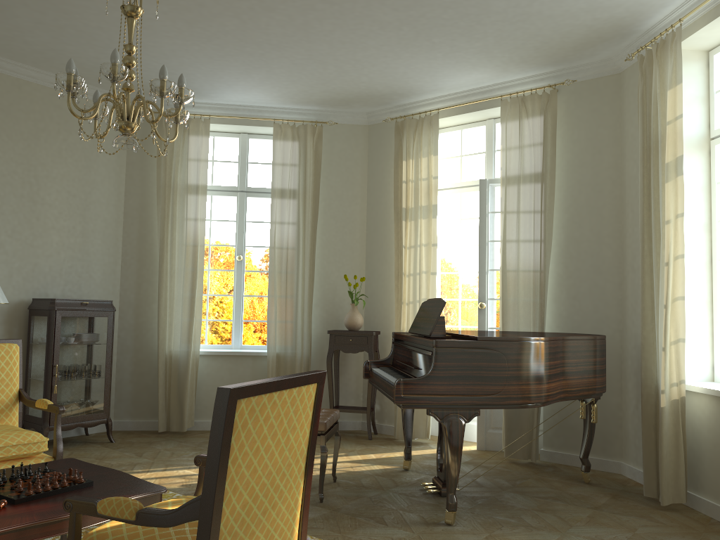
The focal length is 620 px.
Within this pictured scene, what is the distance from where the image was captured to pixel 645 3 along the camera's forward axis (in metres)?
4.53

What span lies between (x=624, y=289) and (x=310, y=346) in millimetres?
3263

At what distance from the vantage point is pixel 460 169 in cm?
681

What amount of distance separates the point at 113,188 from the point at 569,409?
16.9 ft

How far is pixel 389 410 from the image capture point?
22.3ft

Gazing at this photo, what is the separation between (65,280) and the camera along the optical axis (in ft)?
20.7

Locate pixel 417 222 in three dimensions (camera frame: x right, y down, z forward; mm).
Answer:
(601, -498, 6540)

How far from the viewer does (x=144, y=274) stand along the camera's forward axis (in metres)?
6.82

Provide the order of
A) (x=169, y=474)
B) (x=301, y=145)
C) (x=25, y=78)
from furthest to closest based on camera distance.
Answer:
(x=301, y=145) → (x=25, y=78) → (x=169, y=474)

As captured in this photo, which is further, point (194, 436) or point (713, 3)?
point (194, 436)

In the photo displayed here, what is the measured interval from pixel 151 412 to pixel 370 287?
8.99 feet

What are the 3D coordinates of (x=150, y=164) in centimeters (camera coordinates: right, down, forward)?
(-232, -116, 691)

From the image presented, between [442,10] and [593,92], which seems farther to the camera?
[593,92]

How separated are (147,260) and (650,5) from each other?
5324 millimetres

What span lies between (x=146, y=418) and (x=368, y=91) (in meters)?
4.20

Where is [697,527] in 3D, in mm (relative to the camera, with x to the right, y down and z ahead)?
(2146, 1640, 3969)

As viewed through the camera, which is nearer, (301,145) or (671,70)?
(671,70)

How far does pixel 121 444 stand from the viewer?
599 cm

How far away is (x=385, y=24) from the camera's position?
494 centimetres

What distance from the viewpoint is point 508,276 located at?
19.0 feet

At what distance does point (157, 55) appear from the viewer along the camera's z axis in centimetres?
564

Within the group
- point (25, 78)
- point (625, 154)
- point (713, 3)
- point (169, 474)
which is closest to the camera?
point (713, 3)

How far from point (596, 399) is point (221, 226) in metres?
4.48
